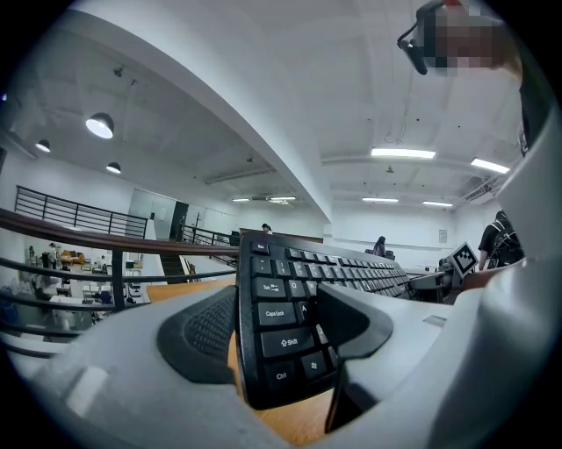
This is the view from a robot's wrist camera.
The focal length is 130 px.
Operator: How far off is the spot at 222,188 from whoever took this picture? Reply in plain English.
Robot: The spot at 222,188 has a depth from the camera of 6.50 m.
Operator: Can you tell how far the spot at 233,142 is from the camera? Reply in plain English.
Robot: The distance between the lens and the spot at 233,142 is 3.13 m.
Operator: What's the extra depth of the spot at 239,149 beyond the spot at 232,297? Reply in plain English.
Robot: Along the optical axis, the spot at 239,149 is offset behind the spot at 232,297 by 3.35 m.
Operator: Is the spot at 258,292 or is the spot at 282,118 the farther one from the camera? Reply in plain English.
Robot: Of the spot at 258,292 and the spot at 282,118, the one with the larger depth is the spot at 282,118.
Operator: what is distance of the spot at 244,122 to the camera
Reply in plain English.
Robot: The spot at 244,122 sits 1.09 m from the camera.
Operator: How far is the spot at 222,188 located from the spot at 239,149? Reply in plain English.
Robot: The spot at 239,149 lies at a distance from the spot at 222,188 of about 3.60 m.
